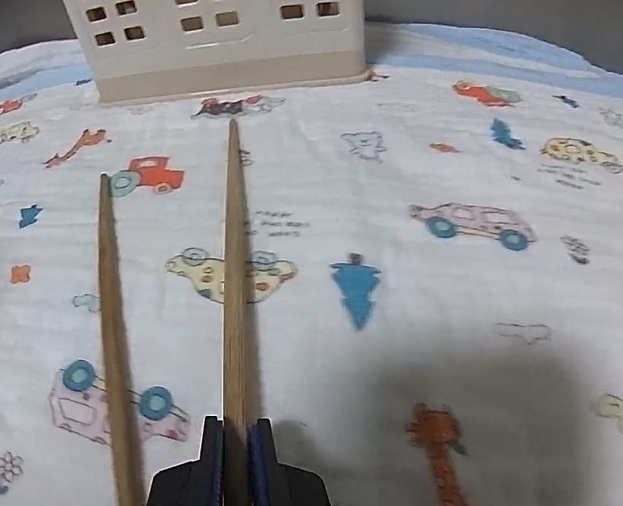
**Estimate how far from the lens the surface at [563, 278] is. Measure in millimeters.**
Approx. 173 mm

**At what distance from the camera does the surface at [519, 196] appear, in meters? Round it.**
Approx. 0.21 m

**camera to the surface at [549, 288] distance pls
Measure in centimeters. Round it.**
Approx. 17 cm

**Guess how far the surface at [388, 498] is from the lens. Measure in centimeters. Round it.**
Approx. 12 cm

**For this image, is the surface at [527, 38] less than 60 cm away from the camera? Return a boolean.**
True

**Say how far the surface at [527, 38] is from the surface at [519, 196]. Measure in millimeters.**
Approx. 241 mm

